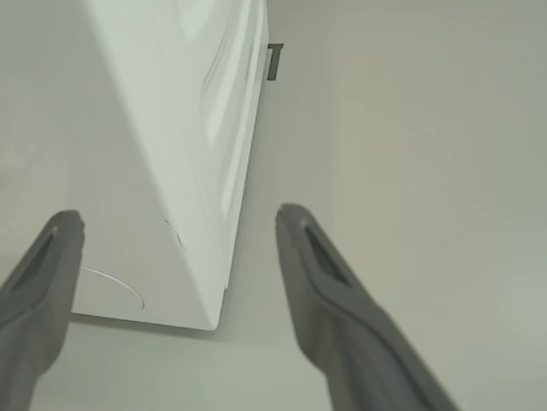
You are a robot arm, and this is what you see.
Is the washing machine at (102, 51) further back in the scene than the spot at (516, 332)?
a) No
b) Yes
a)
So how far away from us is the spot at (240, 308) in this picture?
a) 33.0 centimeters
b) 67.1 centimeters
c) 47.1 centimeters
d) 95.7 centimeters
c)
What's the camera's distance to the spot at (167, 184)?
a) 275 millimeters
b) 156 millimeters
a)
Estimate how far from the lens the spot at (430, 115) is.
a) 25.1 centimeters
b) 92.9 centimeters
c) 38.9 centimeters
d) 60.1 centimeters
d)
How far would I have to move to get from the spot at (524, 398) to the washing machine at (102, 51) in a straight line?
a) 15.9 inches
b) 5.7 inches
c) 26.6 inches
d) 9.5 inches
a)
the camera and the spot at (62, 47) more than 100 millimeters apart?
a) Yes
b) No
a)
